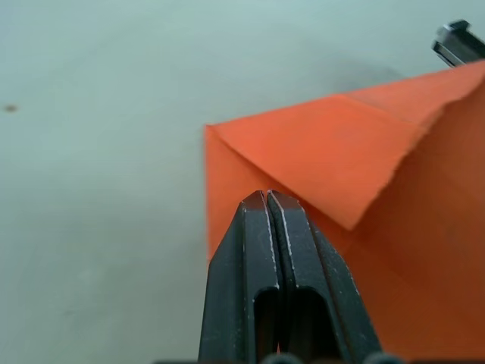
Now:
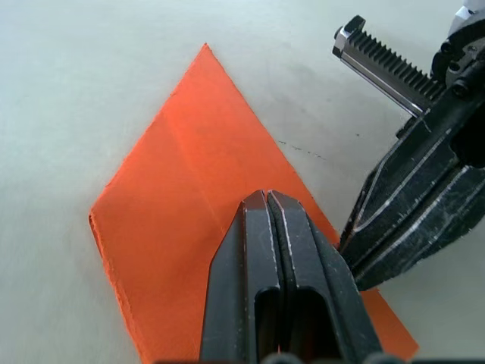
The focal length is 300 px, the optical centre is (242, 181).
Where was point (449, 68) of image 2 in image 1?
out of view
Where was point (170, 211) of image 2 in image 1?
hidden
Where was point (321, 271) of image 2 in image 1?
on the gripper
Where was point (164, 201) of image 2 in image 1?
hidden
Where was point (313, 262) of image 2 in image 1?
on the gripper
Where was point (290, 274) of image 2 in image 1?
on the gripper
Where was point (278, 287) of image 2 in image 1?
on the gripper
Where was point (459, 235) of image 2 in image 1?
out of view
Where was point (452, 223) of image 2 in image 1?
out of view
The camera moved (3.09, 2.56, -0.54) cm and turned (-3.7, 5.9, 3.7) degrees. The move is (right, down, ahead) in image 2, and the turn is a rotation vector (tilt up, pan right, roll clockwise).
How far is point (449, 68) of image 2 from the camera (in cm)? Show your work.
Match in image 1: out of view, so can't triangulate
Depth ≈ 10.8 cm
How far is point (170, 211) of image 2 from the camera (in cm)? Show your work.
Match in image 1: hidden, so can't triangulate
Depth ≈ 9.7 cm
